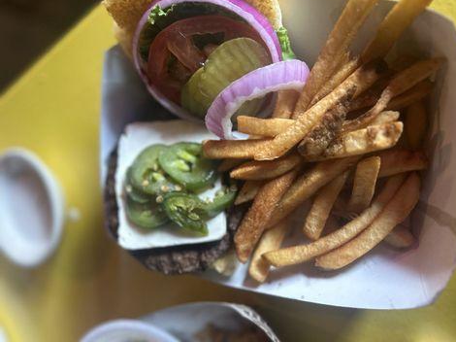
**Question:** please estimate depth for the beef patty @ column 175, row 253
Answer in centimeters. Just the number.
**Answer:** 52.6

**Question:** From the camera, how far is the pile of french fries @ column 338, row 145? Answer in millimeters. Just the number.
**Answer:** 470

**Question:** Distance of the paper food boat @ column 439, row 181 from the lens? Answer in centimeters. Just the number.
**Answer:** 48.6

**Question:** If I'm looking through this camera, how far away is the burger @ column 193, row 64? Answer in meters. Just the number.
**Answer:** 0.516

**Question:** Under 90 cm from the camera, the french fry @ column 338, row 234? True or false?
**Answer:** True

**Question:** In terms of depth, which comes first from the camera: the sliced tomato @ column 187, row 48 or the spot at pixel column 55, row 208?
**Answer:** sliced tomato @ column 187, row 48

